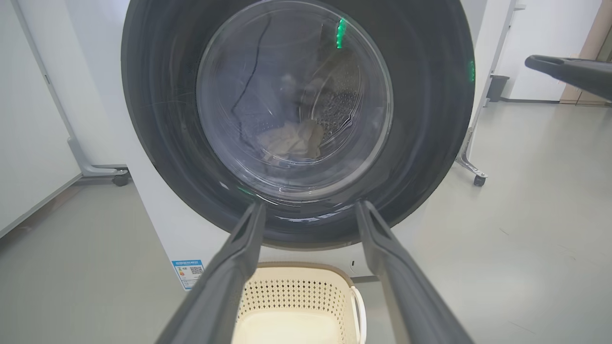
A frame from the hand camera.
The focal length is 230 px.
pixel (x=436, y=199) camera depth: 112 cm
distance camera to pixel (x=314, y=277): 49 cm
camera depth of pixel (x=113, y=114): 36 cm
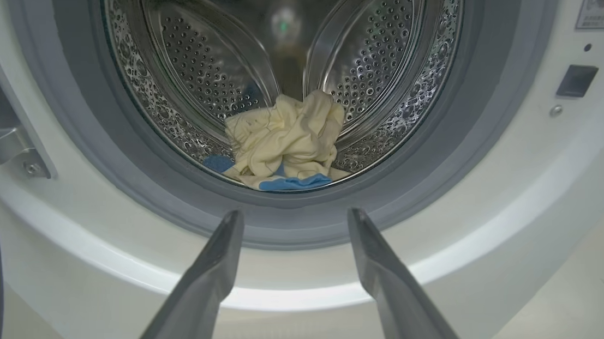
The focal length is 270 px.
pixel (x=68, y=77) camera depth: 18 cm
distance camera to pixel (x=536, y=104): 20 cm
camera depth of the washing machine @ (x=513, y=198): 23 cm
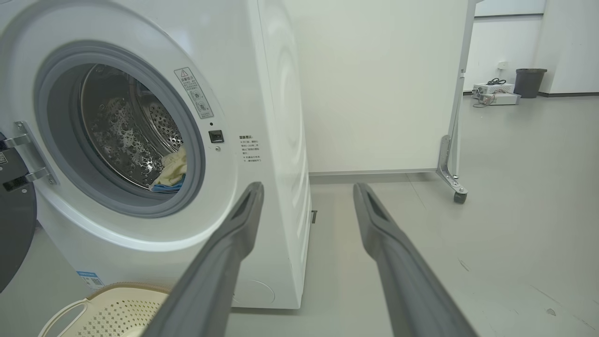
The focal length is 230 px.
the dark bin @ (x=530, y=81) camera depth: 270 cm
distance camera to pixel (x=536, y=122): 177 cm
camera depth of the steel drum @ (x=119, y=134): 71 cm
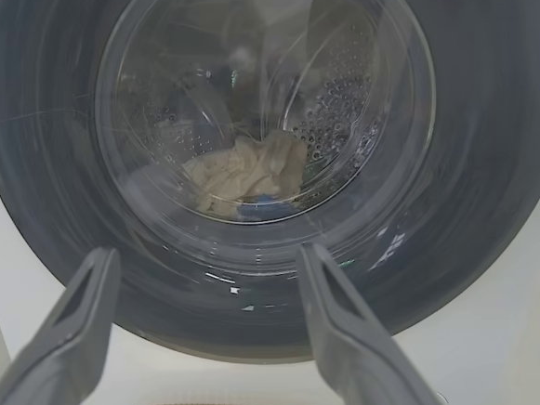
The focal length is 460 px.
pixel (x=151, y=394) camera depth: 51 cm
distance camera to pixel (x=83, y=84): 39 cm
camera depth of pixel (x=196, y=189): 46 cm
